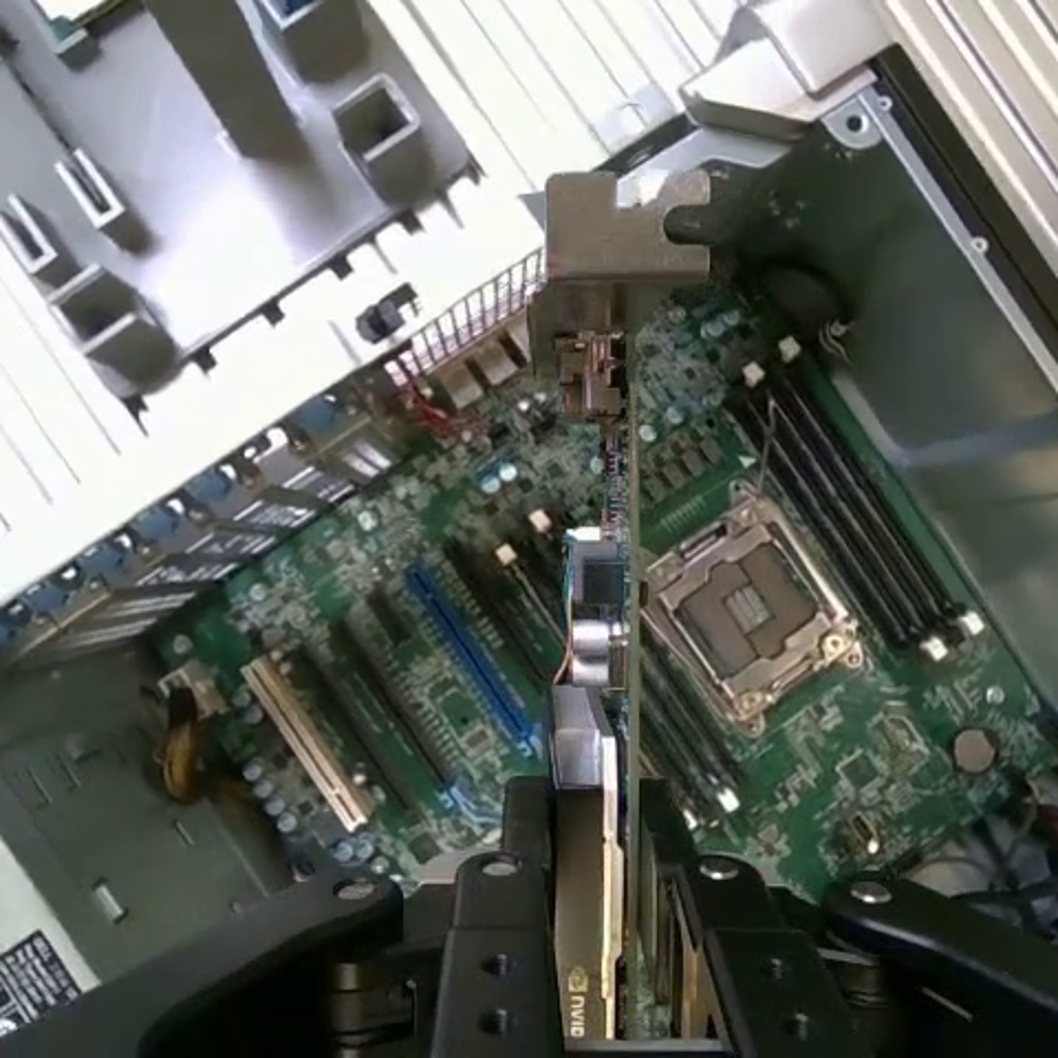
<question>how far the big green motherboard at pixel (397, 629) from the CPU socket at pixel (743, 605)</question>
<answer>6.1 in</answer>
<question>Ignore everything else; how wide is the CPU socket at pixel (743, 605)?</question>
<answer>2.9 in</answer>
